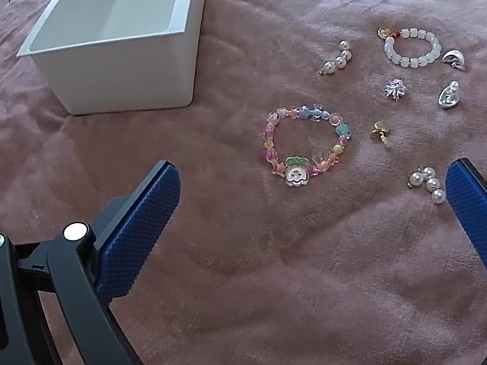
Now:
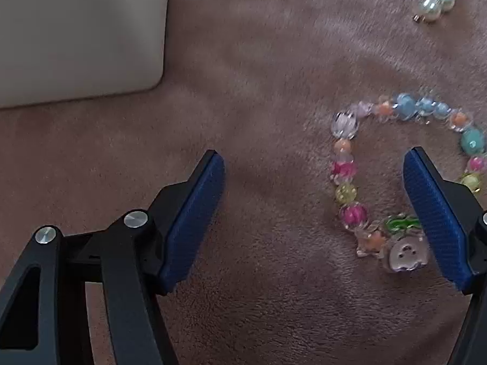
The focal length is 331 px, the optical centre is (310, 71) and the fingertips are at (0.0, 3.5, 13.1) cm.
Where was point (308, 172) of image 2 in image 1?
[254, 136]
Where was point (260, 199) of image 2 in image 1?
[230, 148]
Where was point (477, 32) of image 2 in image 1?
[359, 78]
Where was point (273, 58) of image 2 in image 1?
[245, 92]
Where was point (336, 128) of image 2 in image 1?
[268, 118]
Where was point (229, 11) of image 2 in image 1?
[226, 71]
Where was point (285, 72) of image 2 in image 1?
[250, 98]
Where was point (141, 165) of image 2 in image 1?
[178, 135]
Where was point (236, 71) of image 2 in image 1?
[227, 98]
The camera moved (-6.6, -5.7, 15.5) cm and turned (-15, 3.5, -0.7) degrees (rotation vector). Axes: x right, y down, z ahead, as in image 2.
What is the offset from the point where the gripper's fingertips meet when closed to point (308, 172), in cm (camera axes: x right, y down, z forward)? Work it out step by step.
In image 1: (254, 136)
Lens distortion: small
Corrected for the turn = (254, 136) rotated by (15, -3.5, 0.7) degrees = (234, 48)
Parallax in y = 48 - 172 = -124 px
Pixels from centre = 48 - 71 = -23 px
Depth = (focal length * move down - pixels from centre * move ahead) / parallax = (331 * (-5.7) - (-23) * 15.5) / (-124) = (-1886.7 - (-356.5)) / (-124) = -1530.2 / (-124) = 12.3 cm
Right of the camera = (x - centre x) * depth / focal length = (308 - 310) * 12.3 / 331 = -0.1 cm
Down from the camera = (y - centre y) * depth / focal length = (172 - 71) * 12.3 / 331 = 3.8 cm
From the fingertips = (right, down, depth) - fingertips = (-0.1, 3.8, 12.3) - (0.0, 3.5, 13.1) = (-0.1, 0.3, -0.8) cm
Between the fingers? yes
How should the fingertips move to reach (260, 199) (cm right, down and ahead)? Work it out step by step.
In image 1: (230, 148)
Lens distortion: small
Corrected for the turn = (230, 148) rotated by (15, -3.5, 0.7) degrees = (210, 59)
Parallax in y = 59 - 199 = -140 px
Pixels from centre = 59 - 71 = -12 px
Depth = (focal length * move down - pixels from centre * move ahead) / parallax = (331 * (-5.7) - (-12) * 15.5) / (-140) = (-1886.7 - (-186)) / (-140) = -1700.7 / (-140) = 12.1 cm
Right of the camera ≈ -2.0 cm
Down from the camera ≈ 5.0 cm
From the fingertips = (right, down, depth) - fingertips = (-2.0, 5.0, 12.1) - (0.0, 3.5, 13.1) = (-2.0, 1.5, -1.0) cm
Between the fingers? maybe
